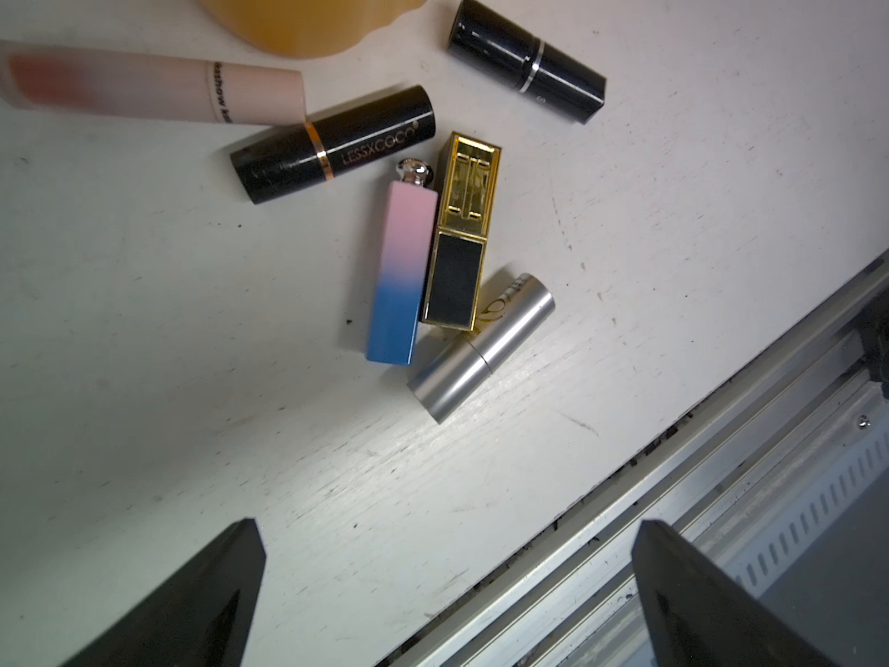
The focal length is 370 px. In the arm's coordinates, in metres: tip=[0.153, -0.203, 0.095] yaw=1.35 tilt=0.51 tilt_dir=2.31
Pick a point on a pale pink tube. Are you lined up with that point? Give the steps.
Pale pink tube: at (41, 77)
Spot straight below the gripper: (404, 432)
Gap right in the picture: about -0.116 m
Gap up in the picture: about 0.126 m
Picture right, in the arm's axes = (cos(yaw), sin(yaw)) = (cos(1.35), sin(1.35)) = (0.219, 0.976)
Picture up, in the arm's axes = (-sin(yaw), cos(yaw)) = (-0.976, 0.219)
Move = gap right * picture right + gap up * picture up = -0.116 * (0.219, 0.976) + 0.126 * (-0.976, 0.219) = (-0.148, -0.086) m
Target = tip + move = (0.153, -0.203) + (-0.148, -0.086) = (0.005, -0.289) m
Length of the move = sqrt((-0.148)^2 + (-0.086)^2) = 0.171 m
Lined up (within 0.02 m)? 0.171 >= 0.02, so no
